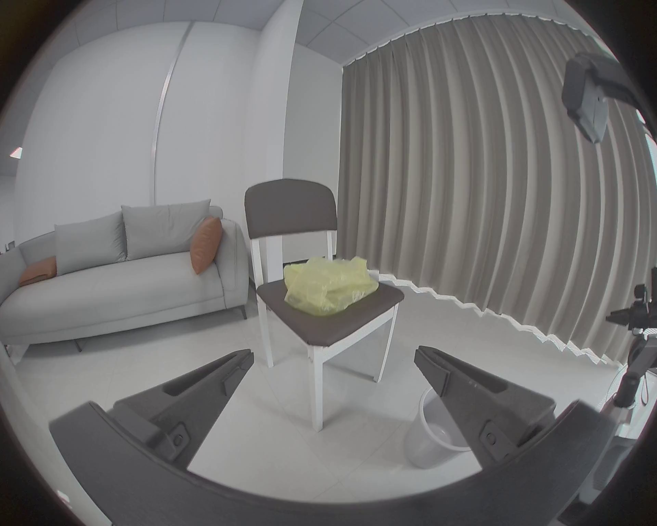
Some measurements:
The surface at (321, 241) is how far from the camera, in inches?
88.3 in
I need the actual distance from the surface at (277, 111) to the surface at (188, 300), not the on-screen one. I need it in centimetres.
127.4 cm
